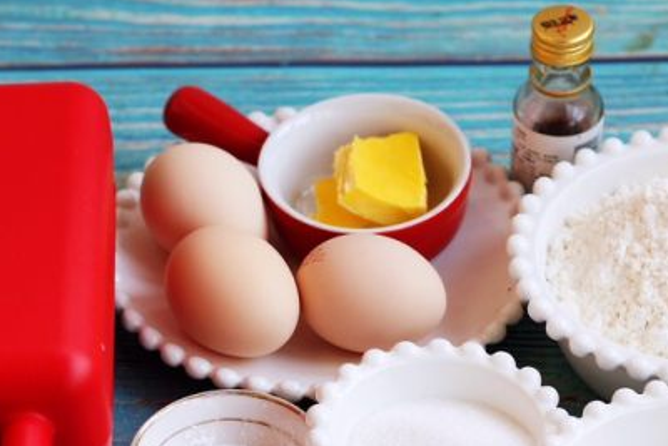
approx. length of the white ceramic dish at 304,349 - 15.4 centimeters
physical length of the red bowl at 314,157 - 12.7 centimeters
